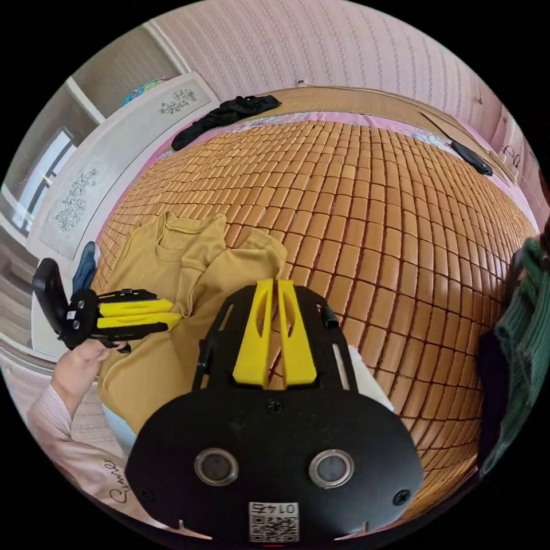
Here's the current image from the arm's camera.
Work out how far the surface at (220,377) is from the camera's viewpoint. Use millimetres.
It's 56 mm away.
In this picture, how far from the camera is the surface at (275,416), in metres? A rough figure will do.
It's roughly 0.04 m from the lens.
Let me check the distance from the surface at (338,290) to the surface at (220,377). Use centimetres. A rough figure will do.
Somewhere around 14 cm.
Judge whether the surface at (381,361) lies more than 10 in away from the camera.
Nope.
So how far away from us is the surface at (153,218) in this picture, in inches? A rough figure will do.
Around 13 in.
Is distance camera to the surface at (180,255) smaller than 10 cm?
Nope.
